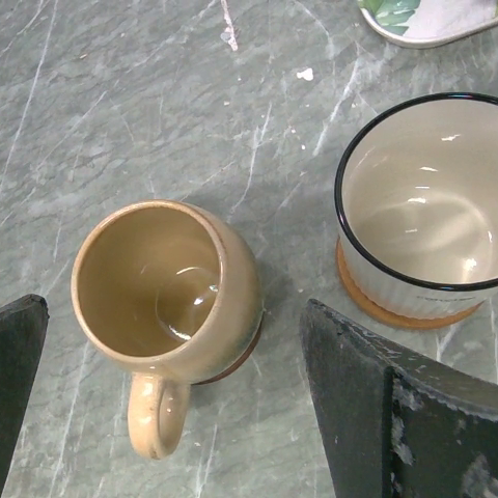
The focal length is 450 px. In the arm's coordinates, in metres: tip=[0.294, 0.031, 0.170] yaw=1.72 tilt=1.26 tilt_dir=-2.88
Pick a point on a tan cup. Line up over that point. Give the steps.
Tan cup: at (166, 296)
Where the gripper would land: (228, 340)
Offset right in the image ≈ -0.056 m
Offset up in the image ≈ 0.041 m
Image right, in the arm's axes = (cos(yaw), sin(yaw)) = (cos(1.72), sin(1.72)) = (-0.149, 0.989)
Image up, in the arm's axes = (-sin(yaw), cos(yaw)) = (-0.989, -0.149)
Move = offset right × image right + offset up × image up = -0.056 × (-0.149, 0.989) + 0.041 × (-0.989, -0.149) = (-0.032, -0.061) m
Goal = tip + move = (0.294, 0.031) + (-0.032, -0.061) = (0.262, -0.030) m
Distance to move = √((-0.032)² + (-0.061)²) = 0.069 m
Lined up to begin with (within 0.02 m)? 0.069 ≥ 0.02, so no
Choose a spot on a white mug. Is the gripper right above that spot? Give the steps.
White mug: at (463, 187)
Where the gripper would land: (228, 340)
Offset right in the image ≈ 0.125 m
Offset up in the image ≈ 0.082 m
Image right, in the arm's axes = (cos(yaw), sin(yaw)) = (cos(1.72), sin(1.72)) = (-0.149, 0.989)
Image up, in the arm's axes = (-sin(yaw), cos(yaw)) = (-0.989, -0.149)
Move = offset right × image right + offset up × image up = 0.125 × (-0.149, 0.989) + 0.082 × (-0.989, -0.149) = (-0.100, 0.111) m
Goal = tip + move = (0.294, 0.031) + (-0.100, 0.111) = (0.194, 0.142) m
Distance to move = √((-0.100)² + 0.111²) = 0.149 m
Lined up (within 0.02 m)? 0.149 ≥ 0.02, so no
